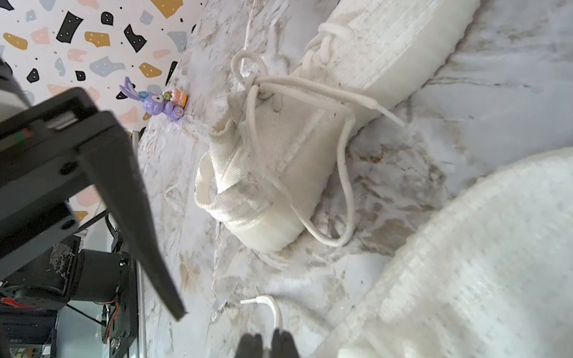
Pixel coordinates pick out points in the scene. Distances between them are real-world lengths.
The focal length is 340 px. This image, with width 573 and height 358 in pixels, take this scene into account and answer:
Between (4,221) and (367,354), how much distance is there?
0.505 ft

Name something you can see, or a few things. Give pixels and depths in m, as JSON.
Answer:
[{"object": "small purple toy", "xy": [156, 105], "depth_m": 0.475}]

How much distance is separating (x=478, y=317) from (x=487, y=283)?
1.1 centimetres

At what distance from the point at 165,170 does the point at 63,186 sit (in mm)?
356

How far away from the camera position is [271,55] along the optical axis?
339mm

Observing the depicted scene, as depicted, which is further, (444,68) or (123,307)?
(123,307)

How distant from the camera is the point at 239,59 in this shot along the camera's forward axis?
37.9 cm

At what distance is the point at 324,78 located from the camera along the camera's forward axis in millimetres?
193

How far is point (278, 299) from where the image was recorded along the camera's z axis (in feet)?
0.809

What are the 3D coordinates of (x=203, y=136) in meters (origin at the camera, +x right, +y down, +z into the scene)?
(-0.105, -0.050, 0.420)

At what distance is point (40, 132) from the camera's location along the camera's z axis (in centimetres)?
12.5

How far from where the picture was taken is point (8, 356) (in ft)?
0.453

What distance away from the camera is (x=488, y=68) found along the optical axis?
17.3cm

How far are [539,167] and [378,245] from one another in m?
0.091

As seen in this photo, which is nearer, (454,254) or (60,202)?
(454,254)

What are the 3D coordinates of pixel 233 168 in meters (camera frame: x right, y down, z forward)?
(-0.034, -0.007, 0.216)

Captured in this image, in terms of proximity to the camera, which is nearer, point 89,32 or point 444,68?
point 444,68

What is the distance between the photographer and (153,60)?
0.631 metres
